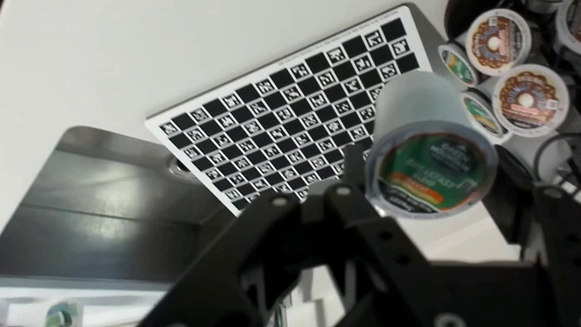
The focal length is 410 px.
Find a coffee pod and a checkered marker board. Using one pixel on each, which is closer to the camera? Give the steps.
Coffee pod: pixel (531, 94), depth ~ 27.6 cm
Checkered marker board: pixel (257, 134), depth ~ 44.8 cm
Comparison: 27.6 < 44.8
Closer to the camera: coffee pod
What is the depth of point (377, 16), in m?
0.375
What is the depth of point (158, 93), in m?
0.409
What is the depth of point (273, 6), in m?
0.353
